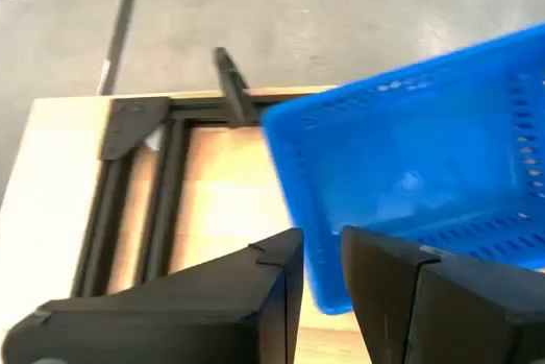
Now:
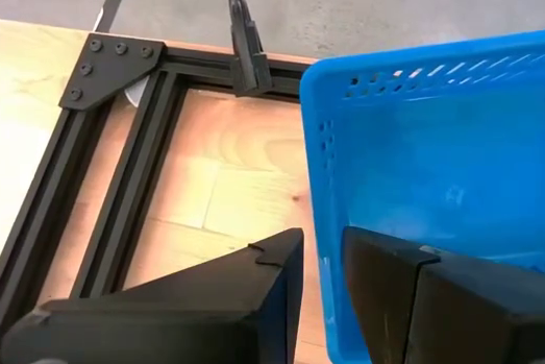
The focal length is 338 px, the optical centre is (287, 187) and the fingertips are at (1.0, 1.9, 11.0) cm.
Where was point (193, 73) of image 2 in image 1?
[195, 116]
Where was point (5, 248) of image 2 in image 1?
[76, 274]
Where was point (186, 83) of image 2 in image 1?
[191, 124]
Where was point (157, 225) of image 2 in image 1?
[186, 240]
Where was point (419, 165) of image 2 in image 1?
[372, 163]
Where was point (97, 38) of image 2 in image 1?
[117, 101]
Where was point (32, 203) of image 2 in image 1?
[91, 237]
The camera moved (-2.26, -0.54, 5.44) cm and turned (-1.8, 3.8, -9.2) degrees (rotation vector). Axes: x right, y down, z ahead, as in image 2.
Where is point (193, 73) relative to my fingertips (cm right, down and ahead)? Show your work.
Same point in image 1: (195, 116)
Lens distortion: small, but there's too little parallax to triangulate reliably
Estimated depth ≈ 23.8 cm
Right of the camera = (x − centre x) × depth ÷ focal length = (193 − 287) × 23.8 ÷ 338 = -6.6 cm
Down from the camera = (y − centre y) × depth ÷ focal length = (73 − 187) × 23.8 ÷ 338 = -8.0 cm
Offset = (right, down, depth) − fingertips = (-6.6, -8.0, 23.8) − (1.0, 1.9, 11.0) = (-7.6, -9.9, 12.8) cm
Between the fingers? no
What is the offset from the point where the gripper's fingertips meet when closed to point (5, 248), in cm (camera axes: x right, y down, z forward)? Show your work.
Same point in image 1: (76, 274)
Lens distortion: small
Corrected for the turn = (76, 274) rotated by (1.8, -3.8, 9.2) degrees = (34, 229)
Disparity in x = 34 − 5 = 29 px
Pixels from centre = 34 − 287 = -253 px
Depth = (focal length × move right − pixels from centre × move ahead) ÷ disparity = (338 × (-2.26) − (-253) × 5.44) ÷ 29 = (-763.88 − (-1376.32)) ÷ 29 = 612.44 ÷ 29 = 21.1 cm
Right of the camera ≈ -17.8 cm
Down from the camera ≈ 3.9 cm
Offset = (right, down, depth) − fingertips = (-17.8, 3.9, 21.1) − (1.0, 1.9, 11.0) = (-18.8, 2.0, 10.1) cm
Between the fingers? no
